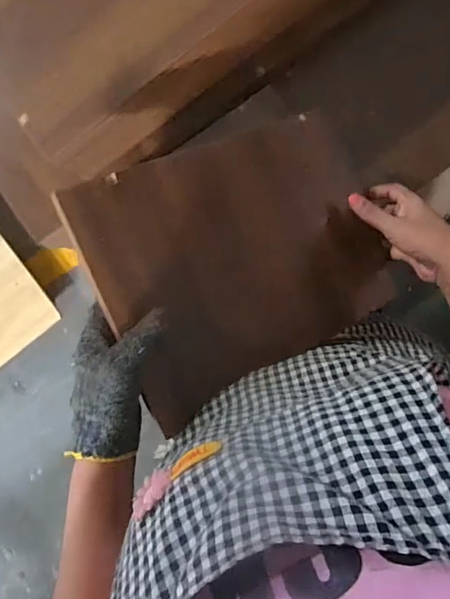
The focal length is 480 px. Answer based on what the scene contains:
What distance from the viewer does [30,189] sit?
2.066 feet

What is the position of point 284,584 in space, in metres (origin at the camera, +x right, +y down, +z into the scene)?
(0.030, 0.142, 0.238)

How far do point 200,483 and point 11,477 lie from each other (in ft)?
5.191

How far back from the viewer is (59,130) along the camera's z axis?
49.8 cm

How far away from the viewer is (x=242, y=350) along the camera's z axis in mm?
498

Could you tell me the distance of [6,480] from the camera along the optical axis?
1.630m

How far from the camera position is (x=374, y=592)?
0.209 m

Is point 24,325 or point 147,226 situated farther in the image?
point 24,325

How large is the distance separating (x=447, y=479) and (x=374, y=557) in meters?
0.058

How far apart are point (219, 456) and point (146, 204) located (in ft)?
0.775

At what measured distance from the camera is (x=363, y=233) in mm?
564

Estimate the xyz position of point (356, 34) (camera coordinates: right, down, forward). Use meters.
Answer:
(0.174, -0.352, 0.633)

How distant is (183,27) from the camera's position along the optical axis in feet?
1.618

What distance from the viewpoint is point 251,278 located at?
51.0 cm

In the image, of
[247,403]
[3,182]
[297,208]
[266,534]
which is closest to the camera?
[266,534]

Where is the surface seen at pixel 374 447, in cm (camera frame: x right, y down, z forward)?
(8.6, 8.6, 27.6)

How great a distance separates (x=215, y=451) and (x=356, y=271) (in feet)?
1.052

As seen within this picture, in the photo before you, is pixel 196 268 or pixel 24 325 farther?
pixel 24 325

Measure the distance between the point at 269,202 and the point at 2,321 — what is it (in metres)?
1.154

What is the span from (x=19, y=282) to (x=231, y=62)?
3.261 feet

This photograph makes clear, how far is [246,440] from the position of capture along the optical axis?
1.077 ft

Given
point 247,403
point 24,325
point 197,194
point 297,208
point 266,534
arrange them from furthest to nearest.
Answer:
point 24,325 > point 297,208 > point 197,194 > point 247,403 > point 266,534

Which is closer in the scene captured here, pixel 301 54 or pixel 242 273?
pixel 242 273
